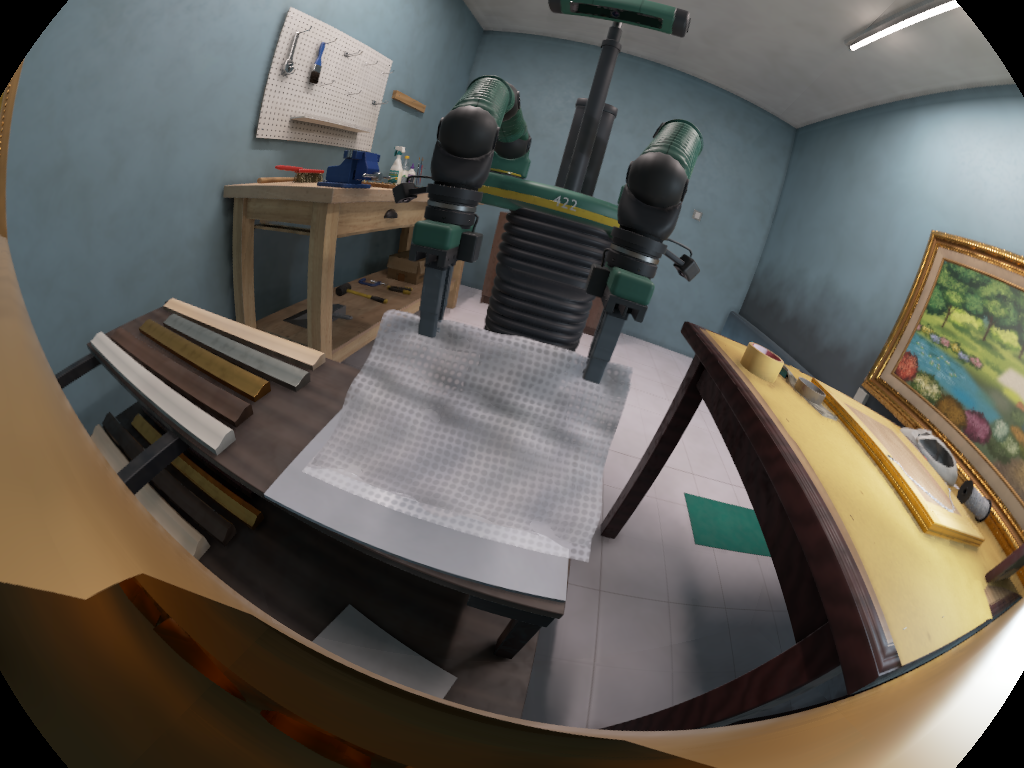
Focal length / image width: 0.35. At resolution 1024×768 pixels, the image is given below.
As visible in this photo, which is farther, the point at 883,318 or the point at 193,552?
the point at 883,318

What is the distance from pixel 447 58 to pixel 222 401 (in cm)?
297.0

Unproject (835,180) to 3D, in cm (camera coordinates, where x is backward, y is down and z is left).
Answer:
(-146.1, -145.7, -231.7)

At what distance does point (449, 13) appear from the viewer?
1553 mm

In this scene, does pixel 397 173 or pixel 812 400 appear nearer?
pixel 812 400

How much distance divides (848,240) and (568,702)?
8.969 ft

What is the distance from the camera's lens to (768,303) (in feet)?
7.710

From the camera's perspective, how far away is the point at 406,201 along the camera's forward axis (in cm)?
41.9

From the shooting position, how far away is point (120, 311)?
0.638 metres

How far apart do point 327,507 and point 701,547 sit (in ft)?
4.387

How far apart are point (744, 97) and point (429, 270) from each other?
353.7cm

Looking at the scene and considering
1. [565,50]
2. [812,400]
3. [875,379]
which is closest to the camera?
[812,400]

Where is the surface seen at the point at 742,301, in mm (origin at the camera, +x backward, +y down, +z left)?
(-2803, -783, -2187)

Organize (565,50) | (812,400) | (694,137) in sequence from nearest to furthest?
1. (694,137)
2. (812,400)
3. (565,50)

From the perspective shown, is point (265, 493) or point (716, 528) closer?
point (265, 493)

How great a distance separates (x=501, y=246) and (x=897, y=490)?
110.5 centimetres

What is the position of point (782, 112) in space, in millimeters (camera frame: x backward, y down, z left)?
(-1773, -2370, -2361)

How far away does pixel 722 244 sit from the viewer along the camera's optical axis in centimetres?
262.6

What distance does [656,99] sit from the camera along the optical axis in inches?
85.27

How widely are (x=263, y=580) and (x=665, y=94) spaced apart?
3.718 meters

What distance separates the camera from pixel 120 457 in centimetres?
41.2

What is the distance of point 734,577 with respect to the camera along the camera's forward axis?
1023mm

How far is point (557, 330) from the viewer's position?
36.78 inches
